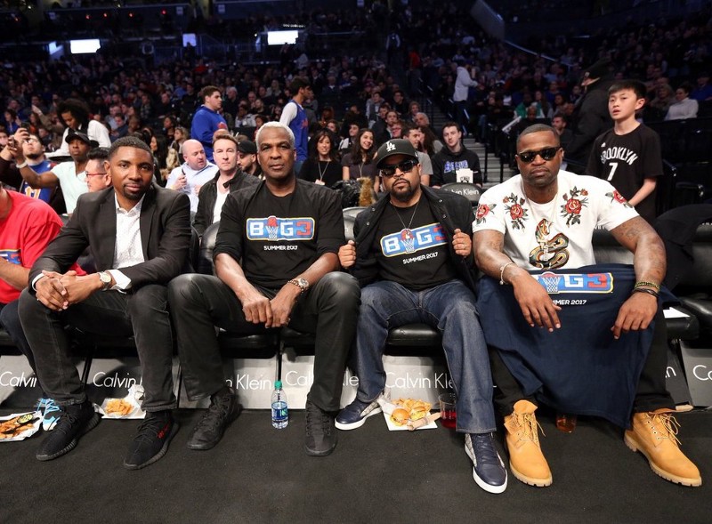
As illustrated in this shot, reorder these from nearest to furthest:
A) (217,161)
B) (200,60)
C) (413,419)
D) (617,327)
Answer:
1. (617,327)
2. (413,419)
3. (217,161)
4. (200,60)

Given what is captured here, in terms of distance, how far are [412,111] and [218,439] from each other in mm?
8089

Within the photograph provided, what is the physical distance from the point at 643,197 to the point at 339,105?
10894 mm

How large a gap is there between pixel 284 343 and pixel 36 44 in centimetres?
2383

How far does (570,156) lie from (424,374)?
3595 millimetres

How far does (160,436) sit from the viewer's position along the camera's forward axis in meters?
2.44

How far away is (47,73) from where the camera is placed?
17.5 metres

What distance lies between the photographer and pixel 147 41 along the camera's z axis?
20.4 metres

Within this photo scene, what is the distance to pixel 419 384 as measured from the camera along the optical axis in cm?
284

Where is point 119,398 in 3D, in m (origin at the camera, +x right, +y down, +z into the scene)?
(-1.37, 0.79, 2.88)

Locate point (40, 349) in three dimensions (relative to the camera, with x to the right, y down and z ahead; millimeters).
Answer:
(-1619, 448, 2551)

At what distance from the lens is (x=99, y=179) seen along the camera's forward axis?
3777 millimetres

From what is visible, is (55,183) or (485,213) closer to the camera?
(485,213)

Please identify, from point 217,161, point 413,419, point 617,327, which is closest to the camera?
point 617,327

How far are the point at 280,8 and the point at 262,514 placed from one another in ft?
83.4

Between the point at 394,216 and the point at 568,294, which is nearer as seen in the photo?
the point at 568,294

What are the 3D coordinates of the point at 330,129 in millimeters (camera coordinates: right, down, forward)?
(-415, -2167, 8125)

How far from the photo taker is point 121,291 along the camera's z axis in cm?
263

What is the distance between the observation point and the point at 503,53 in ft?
49.2

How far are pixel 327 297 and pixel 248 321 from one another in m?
0.48

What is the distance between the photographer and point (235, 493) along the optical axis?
2.09 m

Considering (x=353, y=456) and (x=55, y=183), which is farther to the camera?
(x=55, y=183)

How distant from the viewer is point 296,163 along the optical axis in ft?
21.1
